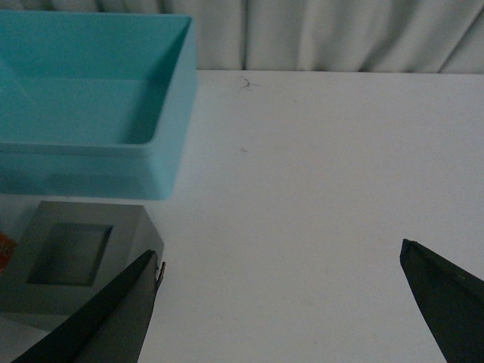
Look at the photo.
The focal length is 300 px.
| gripper line-up move for the square-recess cube at x=76, y=261 | 13.7 centimeters to the left; 9.6 centimeters down |
| fingers to the box at x=91, y=165 forward along the gripper's pointing direction | 18.4 centimeters |
| end effector lateral offset to the box at x=91, y=165 | 15.5 centimeters to the left |
| the square-recess cube at x=76, y=261 camera depth | 23.0 centimeters |
